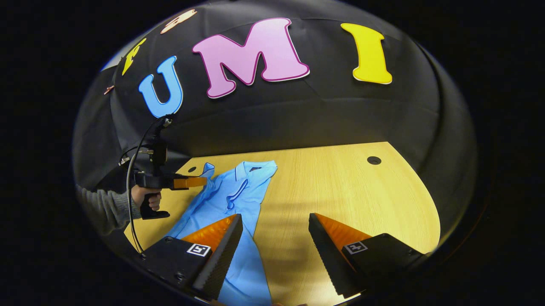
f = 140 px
<question>How much distance separates the camera from the surface at (309, 243)?</question>
<answer>Around 20.3 centimetres.</answer>
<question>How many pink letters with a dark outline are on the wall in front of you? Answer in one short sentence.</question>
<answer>There is one pink letter, an M.</answer>
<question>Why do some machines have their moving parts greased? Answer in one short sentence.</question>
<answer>Grease cuts friction and wear between the parts.</answer>
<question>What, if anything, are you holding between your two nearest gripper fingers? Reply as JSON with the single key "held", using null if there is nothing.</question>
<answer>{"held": null}</answer>
<question>Which one is deeper in the image, the table at (340, 186) or the surface at (198, 238)?</question>
<answer>The table at (340, 186).</answer>
<question>Along the viewing direction, how far away is the surface at (212, 139)?</question>
<answer>Around 59.4 centimetres.</answer>
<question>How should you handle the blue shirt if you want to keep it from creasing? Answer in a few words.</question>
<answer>Grip the edges gently, keep it flat</answer>
<question>Checking: how far is the surface at (212, 139) from the table at (340, 186)?</question>
<answer>Around 56.7 centimetres.</answer>
